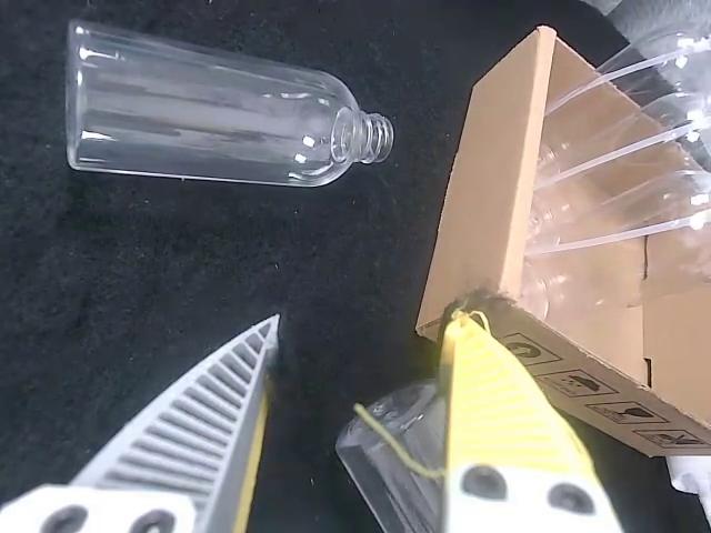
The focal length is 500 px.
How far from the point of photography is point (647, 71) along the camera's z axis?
229 mm

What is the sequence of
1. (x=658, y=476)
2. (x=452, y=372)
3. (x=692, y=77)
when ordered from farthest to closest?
(x=658, y=476) > (x=692, y=77) > (x=452, y=372)

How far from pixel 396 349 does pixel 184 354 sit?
3.19 inches

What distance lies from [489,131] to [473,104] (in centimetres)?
4.0

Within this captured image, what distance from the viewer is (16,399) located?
0.447 ft

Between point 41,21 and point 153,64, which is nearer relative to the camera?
point 153,64

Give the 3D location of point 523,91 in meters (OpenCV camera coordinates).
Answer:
(0.080, -0.075, 0.226)

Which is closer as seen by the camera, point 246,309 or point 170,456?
point 170,456

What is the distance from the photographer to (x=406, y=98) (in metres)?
0.25

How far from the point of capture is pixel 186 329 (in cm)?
16.3

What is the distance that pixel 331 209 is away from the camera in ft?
0.68

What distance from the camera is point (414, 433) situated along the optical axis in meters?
0.15

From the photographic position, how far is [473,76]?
28.1cm

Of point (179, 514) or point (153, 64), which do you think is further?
point (153, 64)

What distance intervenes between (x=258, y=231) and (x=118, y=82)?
0.07m

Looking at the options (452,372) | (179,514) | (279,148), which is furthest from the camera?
(279,148)

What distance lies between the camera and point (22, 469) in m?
0.13

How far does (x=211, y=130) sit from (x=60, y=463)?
0.341 ft

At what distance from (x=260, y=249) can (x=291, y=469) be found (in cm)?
7.6

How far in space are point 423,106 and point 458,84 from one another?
33 mm

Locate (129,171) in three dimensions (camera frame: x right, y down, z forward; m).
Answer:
(-0.066, -0.027, 0.155)

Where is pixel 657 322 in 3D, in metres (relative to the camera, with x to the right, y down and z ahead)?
(0.174, 0.035, 0.282)

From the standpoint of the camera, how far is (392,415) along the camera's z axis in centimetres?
15.7
